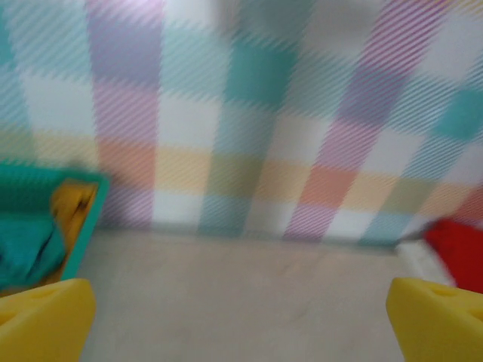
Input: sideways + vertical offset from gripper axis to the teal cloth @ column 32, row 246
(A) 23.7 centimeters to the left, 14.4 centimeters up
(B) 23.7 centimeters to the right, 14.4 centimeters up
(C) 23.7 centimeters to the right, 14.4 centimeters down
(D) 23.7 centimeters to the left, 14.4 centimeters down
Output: (D) 23.7 centimeters to the left, 14.4 centimeters down
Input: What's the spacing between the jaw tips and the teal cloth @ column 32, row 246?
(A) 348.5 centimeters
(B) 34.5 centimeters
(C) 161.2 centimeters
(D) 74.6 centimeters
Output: (B) 34.5 centimeters
